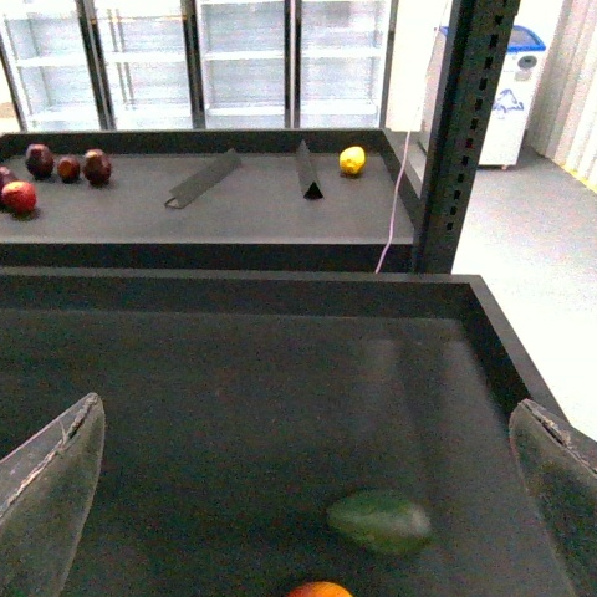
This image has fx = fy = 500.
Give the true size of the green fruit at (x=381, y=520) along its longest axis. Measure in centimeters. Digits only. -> 8.5
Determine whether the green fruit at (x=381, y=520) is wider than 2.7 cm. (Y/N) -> Y
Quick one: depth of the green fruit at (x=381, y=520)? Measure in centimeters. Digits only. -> 45.8
